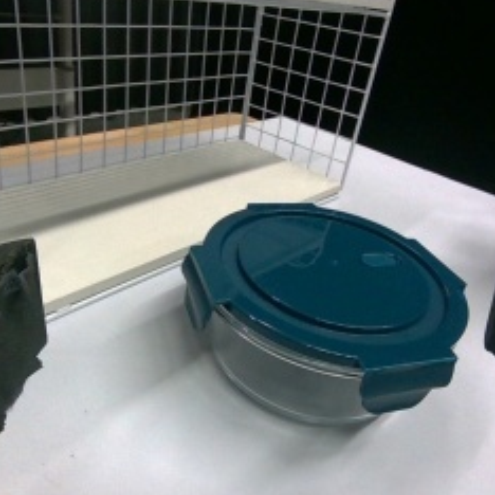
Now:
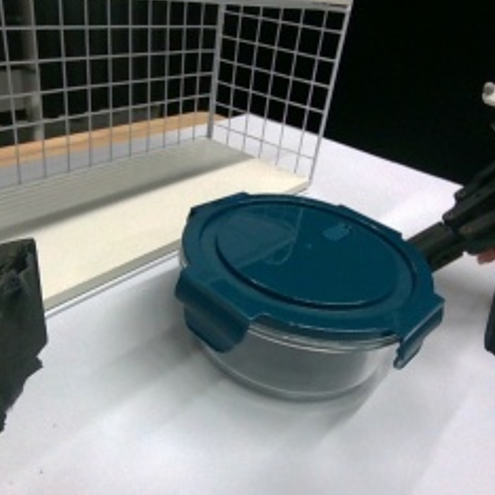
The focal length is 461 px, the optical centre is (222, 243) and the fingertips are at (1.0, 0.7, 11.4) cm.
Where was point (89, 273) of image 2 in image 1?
[116, 269]
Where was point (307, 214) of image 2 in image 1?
[337, 229]
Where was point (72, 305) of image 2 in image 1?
[98, 299]
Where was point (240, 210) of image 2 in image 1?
[265, 219]
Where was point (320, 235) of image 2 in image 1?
[348, 253]
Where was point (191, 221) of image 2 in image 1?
[215, 226]
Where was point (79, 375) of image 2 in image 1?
[91, 373]
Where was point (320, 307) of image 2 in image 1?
[336, 329]
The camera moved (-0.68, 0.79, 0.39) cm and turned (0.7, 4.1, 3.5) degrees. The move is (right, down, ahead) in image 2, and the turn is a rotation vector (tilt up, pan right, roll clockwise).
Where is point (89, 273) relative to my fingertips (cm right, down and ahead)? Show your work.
Match in image 1: (116, 269)
Lens distortion: small, but the point shifts too little to triangulate reliably
Estimated depth ≈ 31.7 cm
Right of the camera = (x − centre x) × depth / focal length = (89 − 222) × 31.7 / 461 = -9.1 cm
Down from the camera = (y − centre y) × depth / focal length = (273 − 243) × 31.7 / 461 = 2.1 cm
From the fingertips = (right, down, depth) − fingertips = (-9.1, 2.1, 31.7) − (1.0, 0.7, 11.4) = (-10.1, 1.4, 20.3) cm
Between the fingers? no
